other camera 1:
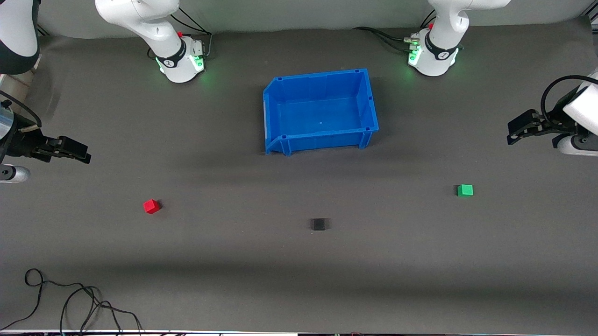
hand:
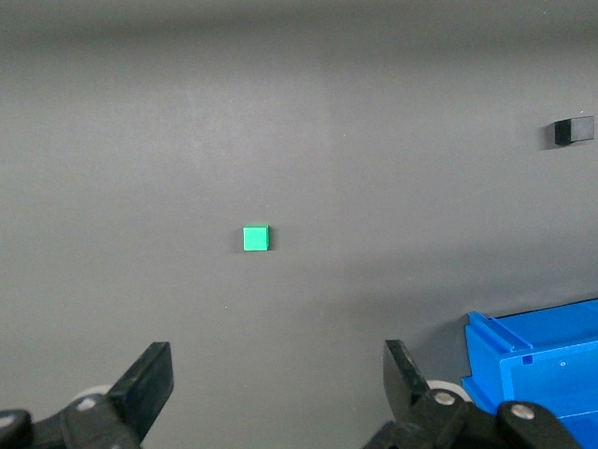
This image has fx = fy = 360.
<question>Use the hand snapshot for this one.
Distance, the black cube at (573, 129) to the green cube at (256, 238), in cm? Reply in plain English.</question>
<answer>In the real scene, the black cube at (573, 129) and the green cube at (256, 238) are separated by 52.0 cm, point to point.</answer>
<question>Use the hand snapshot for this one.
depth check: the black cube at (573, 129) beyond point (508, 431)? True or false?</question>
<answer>True.</answer>
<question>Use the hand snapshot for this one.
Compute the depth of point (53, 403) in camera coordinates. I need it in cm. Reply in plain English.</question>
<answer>Looking through the camera, point (53, 403) is about 62.6 cm away.</answer>
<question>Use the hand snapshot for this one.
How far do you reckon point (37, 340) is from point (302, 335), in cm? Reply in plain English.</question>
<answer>A string stretched from point (37, 340) to point (302, 335) would measure 45.2 cm.</answer>
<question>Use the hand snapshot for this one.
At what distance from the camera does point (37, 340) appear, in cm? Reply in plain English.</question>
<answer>Point (37, 340) sits 61.2 cm from the camera.</answer>
